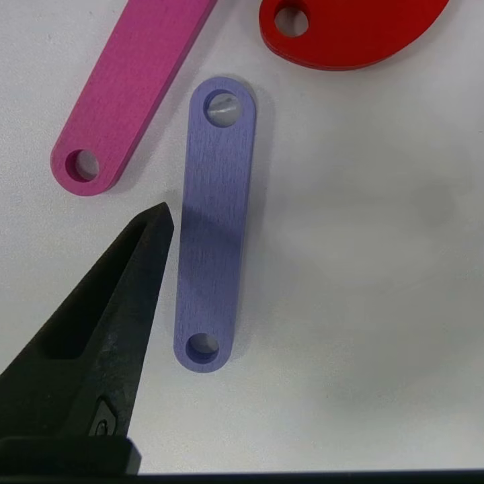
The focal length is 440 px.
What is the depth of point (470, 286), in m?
0.141
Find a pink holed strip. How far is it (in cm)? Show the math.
Position in the image: (113, 114)
Endpoints: (93, 68), (159, 105)
Span in pixels = sqrt((159 - 93)**2 + (105 - 68)**2) = 76 px
Physical span ~ 2.0 cm
Depth = focal length * physical span / span in pixels = 440 * 2.0 / 76 = 11.6 cm
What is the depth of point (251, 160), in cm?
12.5
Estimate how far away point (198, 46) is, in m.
0.122
